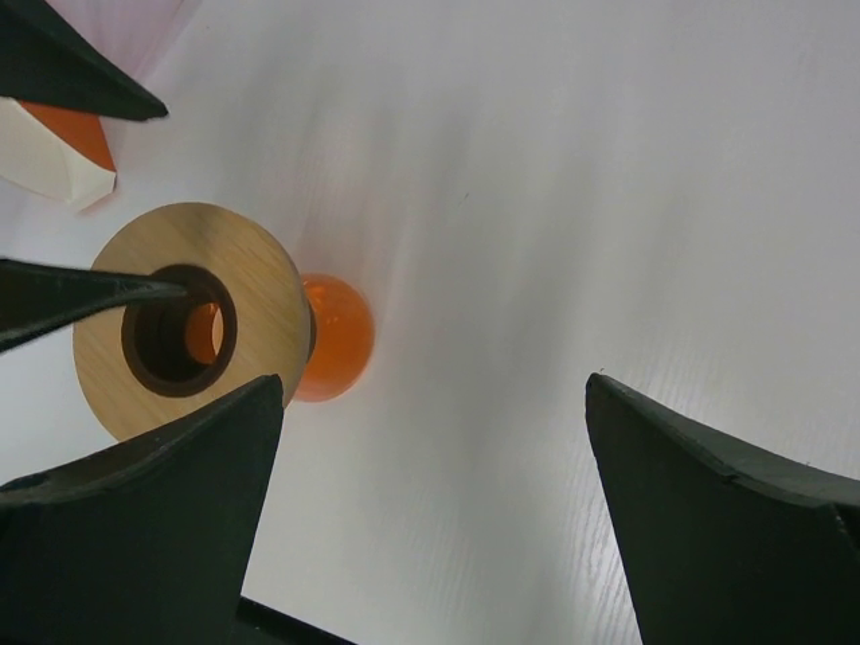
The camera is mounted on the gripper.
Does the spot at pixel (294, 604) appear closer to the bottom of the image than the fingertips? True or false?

True

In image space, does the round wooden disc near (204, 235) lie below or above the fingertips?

Above

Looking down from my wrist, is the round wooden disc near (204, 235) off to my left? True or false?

True

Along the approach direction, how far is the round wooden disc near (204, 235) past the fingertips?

101 millimeters

